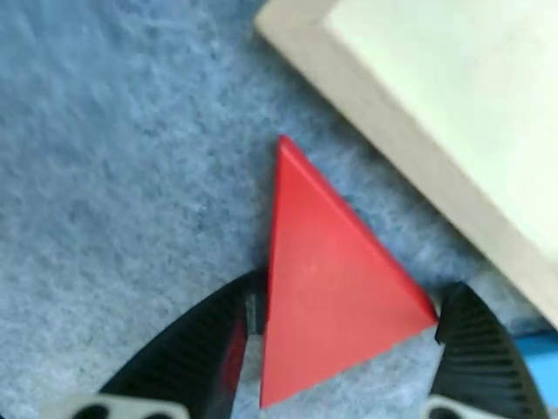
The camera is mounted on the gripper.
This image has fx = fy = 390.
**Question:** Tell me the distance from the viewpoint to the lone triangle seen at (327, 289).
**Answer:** From where the picture was taken, the lone triangle seen at (327, 289) is about 103 mm away.

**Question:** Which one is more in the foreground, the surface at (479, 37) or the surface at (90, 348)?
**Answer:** In the depth comparison of the surface at (479, 37) and the surface at (90, 348), the closer one is the surface at (479, 37).

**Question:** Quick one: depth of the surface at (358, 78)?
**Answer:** From where the picture was taken, the surface at (358, 78) is about 75 mm away.

